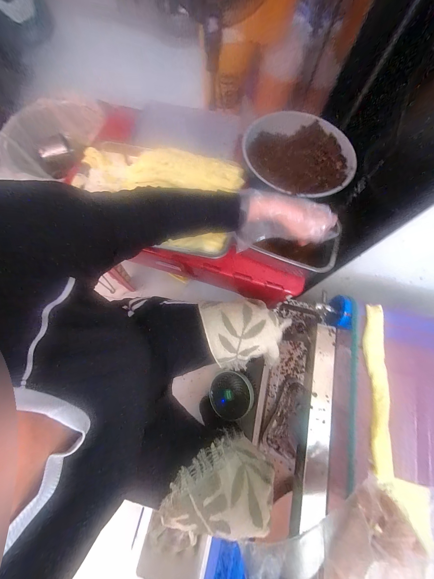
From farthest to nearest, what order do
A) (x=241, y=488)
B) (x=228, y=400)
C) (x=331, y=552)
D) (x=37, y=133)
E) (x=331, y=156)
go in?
1. (x=37, y=133)
2. (x=228, y=400)
3. (x=331, y=156)
4. (x=241, y=488)
5. (x=331, y=552)

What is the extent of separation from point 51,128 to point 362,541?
1280 mm

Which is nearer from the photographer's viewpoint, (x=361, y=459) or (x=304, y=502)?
(x=361, y=459)

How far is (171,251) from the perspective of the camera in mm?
442

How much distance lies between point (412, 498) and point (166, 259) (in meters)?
0.605

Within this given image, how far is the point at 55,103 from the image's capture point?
0.697 metres

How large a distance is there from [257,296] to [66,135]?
926 millimetres

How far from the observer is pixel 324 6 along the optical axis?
2.776 ft

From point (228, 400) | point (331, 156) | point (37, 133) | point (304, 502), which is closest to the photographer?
point (304, 502)

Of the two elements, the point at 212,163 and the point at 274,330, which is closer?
the point at 274,330

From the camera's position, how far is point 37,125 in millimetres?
740

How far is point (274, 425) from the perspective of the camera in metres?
0.573

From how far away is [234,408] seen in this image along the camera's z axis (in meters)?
0.581

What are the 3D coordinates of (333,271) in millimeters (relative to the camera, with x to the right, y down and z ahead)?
(304, -46, 522)

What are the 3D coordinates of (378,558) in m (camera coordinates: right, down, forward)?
(0.171, 0.285, 0.213)

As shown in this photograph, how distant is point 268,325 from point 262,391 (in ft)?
0.854

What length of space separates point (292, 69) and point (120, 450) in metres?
1.655

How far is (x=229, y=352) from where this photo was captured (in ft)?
1.442

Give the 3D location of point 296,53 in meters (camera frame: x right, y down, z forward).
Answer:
(0.380, -1.122, 0.959)

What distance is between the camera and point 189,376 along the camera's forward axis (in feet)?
2.725

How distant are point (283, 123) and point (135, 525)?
113.5 centimetres

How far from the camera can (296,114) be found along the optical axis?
506mm
